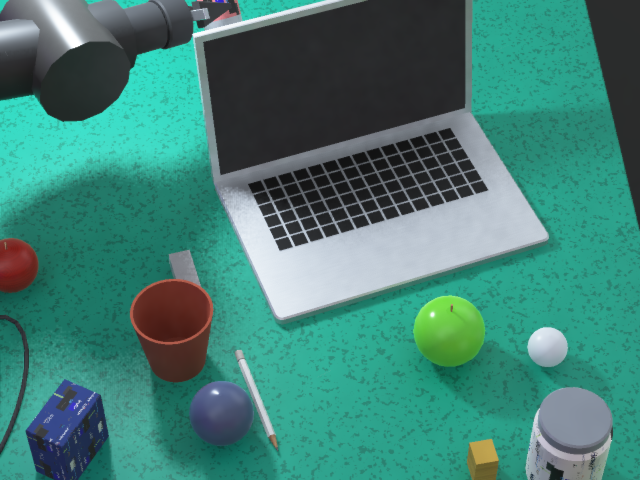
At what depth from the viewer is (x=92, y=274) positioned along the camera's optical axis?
1.728m

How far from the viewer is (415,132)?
1859mm

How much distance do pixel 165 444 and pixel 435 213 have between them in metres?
0.430

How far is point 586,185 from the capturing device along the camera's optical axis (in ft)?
5.959

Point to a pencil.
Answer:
[256, 397]

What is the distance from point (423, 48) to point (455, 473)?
0.525 metres

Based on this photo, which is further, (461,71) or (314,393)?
(461,71)

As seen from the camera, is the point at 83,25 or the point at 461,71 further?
the point at 461,71

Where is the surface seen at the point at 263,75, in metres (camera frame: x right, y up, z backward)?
(-0.065, 0.189, -1.735)

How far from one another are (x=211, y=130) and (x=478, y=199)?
0.324 meters

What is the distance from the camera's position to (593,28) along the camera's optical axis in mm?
3274

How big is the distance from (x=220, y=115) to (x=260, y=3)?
0.338 meters

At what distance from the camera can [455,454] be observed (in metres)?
1.569

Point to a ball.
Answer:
(221, 413)

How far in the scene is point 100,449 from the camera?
1574 mm

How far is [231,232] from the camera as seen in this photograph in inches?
69.65

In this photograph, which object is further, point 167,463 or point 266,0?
point 266,0

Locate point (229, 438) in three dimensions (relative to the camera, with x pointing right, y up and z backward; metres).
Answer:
(-0.092, -0.202, -1.541)

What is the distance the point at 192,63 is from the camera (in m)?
1.958
